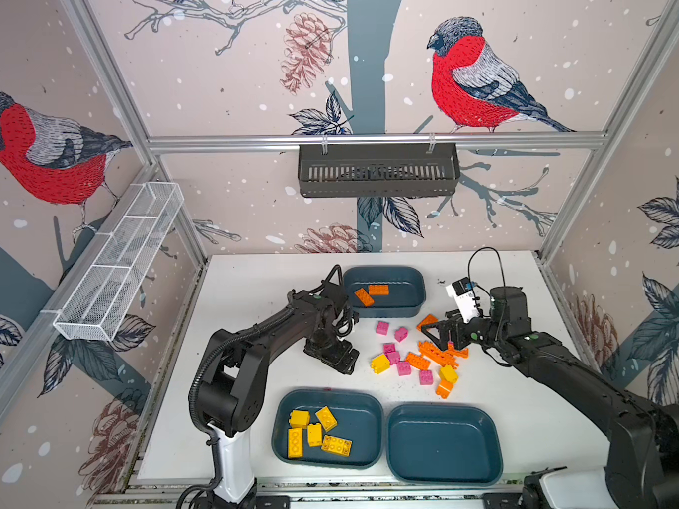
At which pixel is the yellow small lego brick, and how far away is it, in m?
(449, 374), 0.942 m
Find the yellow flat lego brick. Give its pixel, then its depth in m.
(324, 415), 0.874 m
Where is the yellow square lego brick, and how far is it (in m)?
(381, 364), 0.958 m
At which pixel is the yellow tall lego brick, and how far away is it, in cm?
(315, 430), 83.9 cm
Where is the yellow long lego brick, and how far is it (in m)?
(295, 435), 0.849 m
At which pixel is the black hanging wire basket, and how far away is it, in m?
(380, 171), 1.090 m
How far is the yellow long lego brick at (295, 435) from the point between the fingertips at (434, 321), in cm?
42.7
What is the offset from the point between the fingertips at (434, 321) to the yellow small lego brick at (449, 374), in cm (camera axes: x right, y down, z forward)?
5.4, 14.4, 7.2
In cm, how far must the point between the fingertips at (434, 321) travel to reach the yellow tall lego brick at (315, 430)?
38.1
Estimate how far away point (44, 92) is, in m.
0.682
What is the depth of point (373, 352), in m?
0.994
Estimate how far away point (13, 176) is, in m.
0.616
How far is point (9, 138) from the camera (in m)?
0.605
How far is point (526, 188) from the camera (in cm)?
111.0
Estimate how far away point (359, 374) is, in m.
0.965
